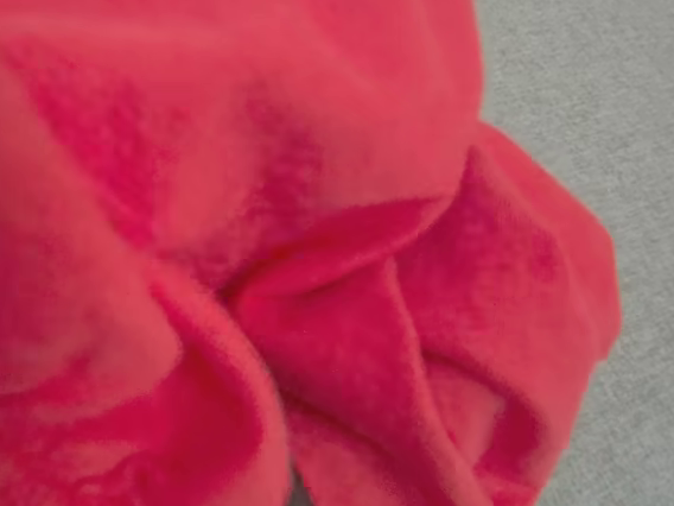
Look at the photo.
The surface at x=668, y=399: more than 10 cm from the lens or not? Yes
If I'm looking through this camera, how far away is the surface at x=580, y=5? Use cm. Approximately 21.6 cm
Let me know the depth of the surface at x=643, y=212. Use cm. Approximately 17.7 cm
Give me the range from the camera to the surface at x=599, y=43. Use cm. Approximately 20.9 cm
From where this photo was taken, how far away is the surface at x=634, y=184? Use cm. Approximately 18.1 cm
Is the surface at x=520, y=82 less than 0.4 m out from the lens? Yes
